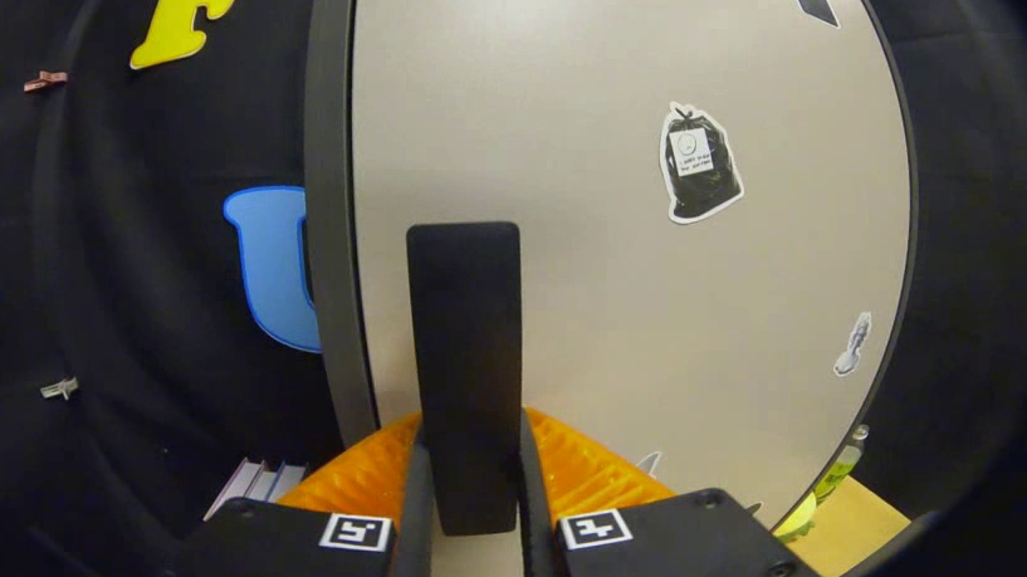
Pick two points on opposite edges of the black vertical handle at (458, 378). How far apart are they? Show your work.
True size ~ 2.9 cm
Edges: (419, 380), (521, 377)
Size in the image = sqrt((521 - 419)**2 + (380 - 377)**2) = 102 px
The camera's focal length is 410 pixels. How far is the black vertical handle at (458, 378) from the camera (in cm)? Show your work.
Distance from the camera = focal length * true size / size in the image = 410 * 2.9 / 102 = 11.7 cm
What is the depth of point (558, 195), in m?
0.144
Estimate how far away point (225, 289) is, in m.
0.561
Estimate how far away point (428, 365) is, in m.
0.109
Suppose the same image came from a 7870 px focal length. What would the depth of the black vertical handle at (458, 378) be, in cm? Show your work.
Distance from the camera = focal length * true size / size in the image = 7870 * 2.9 / 102 = 223.8 cm
